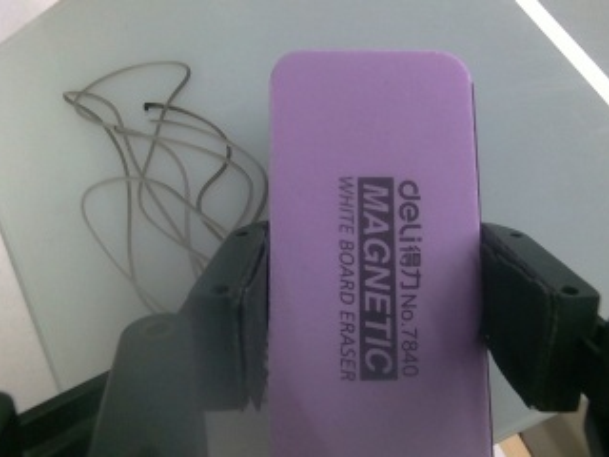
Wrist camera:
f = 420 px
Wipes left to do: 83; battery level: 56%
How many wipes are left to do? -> There are 83 wipes left to do.
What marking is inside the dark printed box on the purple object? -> The word MAGNETIC in light letters
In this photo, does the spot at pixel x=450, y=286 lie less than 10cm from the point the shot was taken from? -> yes
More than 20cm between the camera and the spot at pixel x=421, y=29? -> no
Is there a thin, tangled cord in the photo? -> Yes, there is.
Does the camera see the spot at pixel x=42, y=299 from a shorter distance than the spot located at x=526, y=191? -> no
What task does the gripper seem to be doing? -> It seems to be gripping a purple whiteboard eraser to move or use it.
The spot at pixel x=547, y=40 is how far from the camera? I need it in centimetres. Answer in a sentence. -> It's 12.1cm away.
